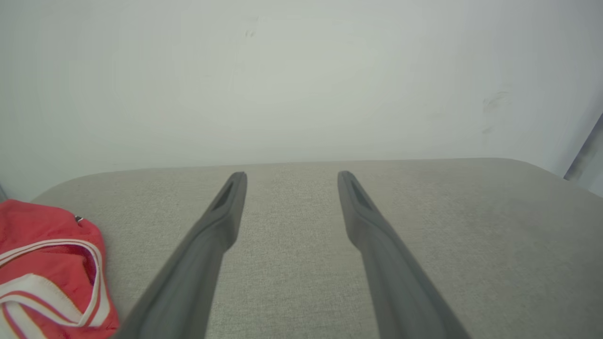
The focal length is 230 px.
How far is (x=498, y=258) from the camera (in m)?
0.271

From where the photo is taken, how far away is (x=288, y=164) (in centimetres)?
49.4

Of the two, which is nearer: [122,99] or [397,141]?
[122,99]

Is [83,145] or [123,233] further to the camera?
[83,145]

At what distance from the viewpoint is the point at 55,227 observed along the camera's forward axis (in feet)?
0.810

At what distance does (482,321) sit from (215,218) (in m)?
0.276

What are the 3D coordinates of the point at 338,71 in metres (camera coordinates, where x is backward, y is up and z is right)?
(-0.584, 0.230, 0.097)

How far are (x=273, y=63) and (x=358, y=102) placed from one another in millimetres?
246

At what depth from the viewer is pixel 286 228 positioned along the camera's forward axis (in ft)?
0.999

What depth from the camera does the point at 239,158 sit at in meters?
0.646

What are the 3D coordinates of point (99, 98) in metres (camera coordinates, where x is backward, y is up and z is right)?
(-0.528, 0.150, -0.478)

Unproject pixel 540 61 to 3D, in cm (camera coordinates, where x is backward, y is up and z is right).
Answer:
(-65.3, 30.4, 73.1)

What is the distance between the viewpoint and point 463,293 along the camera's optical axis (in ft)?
0.759

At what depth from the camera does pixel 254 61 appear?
1.787 ft

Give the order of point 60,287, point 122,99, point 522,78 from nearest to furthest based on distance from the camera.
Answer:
point 60,287 < point 122,99 < point 522,78

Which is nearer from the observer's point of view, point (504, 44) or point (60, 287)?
point (60, 287)

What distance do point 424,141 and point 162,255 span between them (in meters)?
0.732

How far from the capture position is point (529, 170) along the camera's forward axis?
1.723 ft

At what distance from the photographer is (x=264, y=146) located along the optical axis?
642 millimetres

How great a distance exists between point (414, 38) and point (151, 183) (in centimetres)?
68.2

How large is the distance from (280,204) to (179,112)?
0.395m

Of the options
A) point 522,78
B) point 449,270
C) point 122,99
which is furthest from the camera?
point 522,78

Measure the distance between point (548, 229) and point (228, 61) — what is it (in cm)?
67.2
